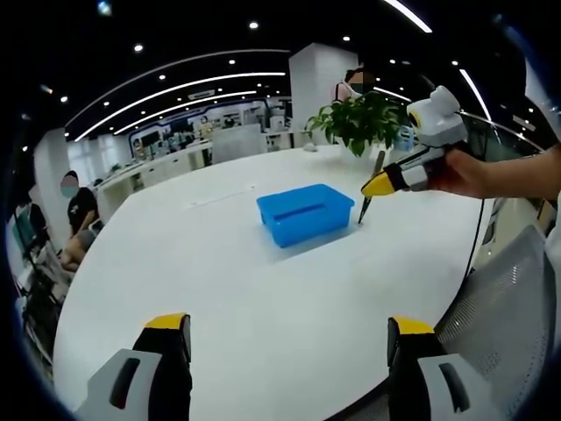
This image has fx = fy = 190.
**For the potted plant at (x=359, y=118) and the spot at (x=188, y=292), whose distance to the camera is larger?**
The potted plant at (x=359, y=118).

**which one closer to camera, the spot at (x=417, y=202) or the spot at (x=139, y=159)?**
The spot at (x=417, y=202).

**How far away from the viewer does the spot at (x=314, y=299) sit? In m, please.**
Approx. 0.236m.

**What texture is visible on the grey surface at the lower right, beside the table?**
The surface has a fine, mesh-like texture.

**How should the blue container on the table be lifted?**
It should be gripped firmly by its rim and kept level while it is raised.

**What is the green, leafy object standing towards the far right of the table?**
A plant

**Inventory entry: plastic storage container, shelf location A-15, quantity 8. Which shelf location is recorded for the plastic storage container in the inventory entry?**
A-15

